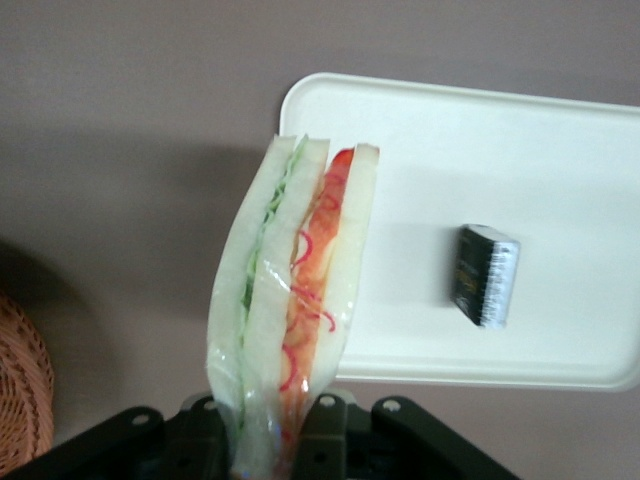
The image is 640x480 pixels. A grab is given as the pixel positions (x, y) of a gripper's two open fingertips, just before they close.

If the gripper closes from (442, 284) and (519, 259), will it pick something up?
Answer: Yes

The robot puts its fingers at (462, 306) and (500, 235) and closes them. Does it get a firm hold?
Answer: No

